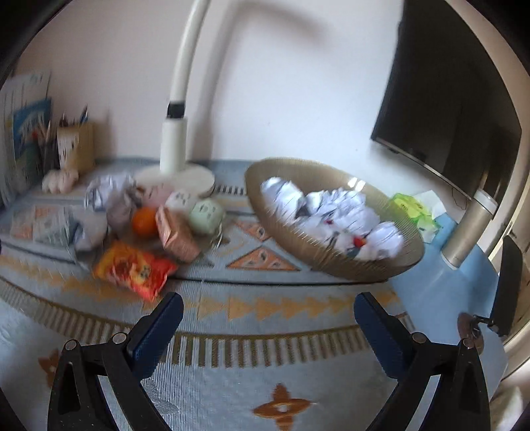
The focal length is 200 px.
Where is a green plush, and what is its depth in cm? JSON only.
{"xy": [206, 217], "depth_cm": 23.2}
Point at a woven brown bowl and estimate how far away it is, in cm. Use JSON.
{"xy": [318, 255], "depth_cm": 17.3}
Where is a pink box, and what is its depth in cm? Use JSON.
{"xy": [174, 237], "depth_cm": 17.9}
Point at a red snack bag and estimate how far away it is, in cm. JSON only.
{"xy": [132, 269], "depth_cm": 15.3}
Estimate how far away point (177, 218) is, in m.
0.209
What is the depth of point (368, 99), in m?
0.345
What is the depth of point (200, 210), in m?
0.233
